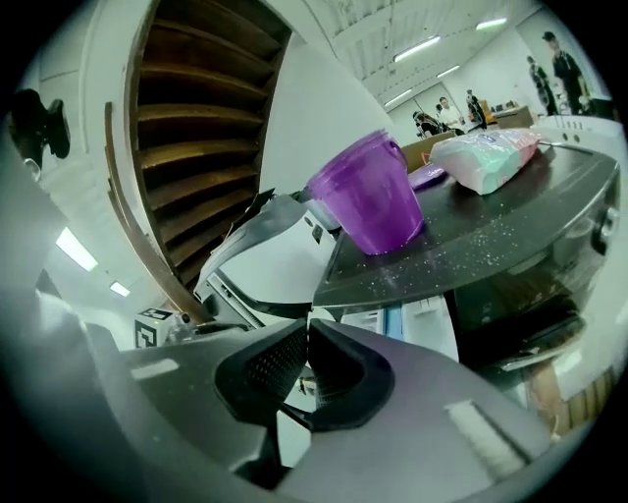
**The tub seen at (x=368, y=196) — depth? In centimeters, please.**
19.1

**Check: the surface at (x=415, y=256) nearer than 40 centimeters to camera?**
Yes

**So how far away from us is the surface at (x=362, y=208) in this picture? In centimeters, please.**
20.5

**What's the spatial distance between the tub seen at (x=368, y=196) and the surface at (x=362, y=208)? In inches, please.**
0.8

